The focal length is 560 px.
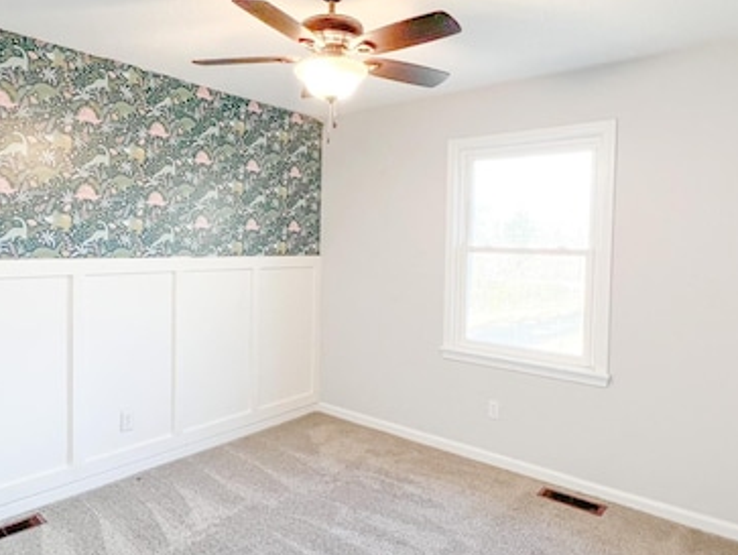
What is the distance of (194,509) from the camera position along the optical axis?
2.99 m

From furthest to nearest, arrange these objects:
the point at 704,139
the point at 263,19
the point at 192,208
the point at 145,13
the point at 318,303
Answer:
the point at 318,303
the point at 192,208
the point at 704,139
the point at 145,13
the point at 263,19

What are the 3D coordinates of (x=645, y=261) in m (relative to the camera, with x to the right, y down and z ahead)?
(1.51, -0.10, 3.14)

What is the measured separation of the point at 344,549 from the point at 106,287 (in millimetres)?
1972

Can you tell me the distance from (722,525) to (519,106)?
8.36 ft

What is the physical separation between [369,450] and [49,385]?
2048mm

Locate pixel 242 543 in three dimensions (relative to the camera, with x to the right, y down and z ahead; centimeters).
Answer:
(-61, 126, 268)

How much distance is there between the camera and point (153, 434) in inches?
139

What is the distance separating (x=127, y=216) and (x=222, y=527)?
6.07 ft

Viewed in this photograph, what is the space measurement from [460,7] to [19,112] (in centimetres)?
228

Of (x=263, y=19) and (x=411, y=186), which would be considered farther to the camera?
(x=411, y=186)

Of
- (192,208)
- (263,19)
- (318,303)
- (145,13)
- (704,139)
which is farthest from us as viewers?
(318,303)

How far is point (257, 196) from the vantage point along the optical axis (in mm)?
4111

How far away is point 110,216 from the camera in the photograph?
324 centimetres

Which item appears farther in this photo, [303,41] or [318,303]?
[318,303]

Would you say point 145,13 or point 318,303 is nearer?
point 145,13

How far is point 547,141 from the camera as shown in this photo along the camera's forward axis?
345 cm

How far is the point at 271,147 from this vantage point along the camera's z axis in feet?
13.8

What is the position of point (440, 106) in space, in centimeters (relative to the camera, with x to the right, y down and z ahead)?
(49, -120, 389)

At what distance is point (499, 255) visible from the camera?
378cm

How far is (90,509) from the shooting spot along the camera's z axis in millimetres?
2961

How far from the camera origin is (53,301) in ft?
9.89

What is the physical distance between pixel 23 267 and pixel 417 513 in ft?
8.10
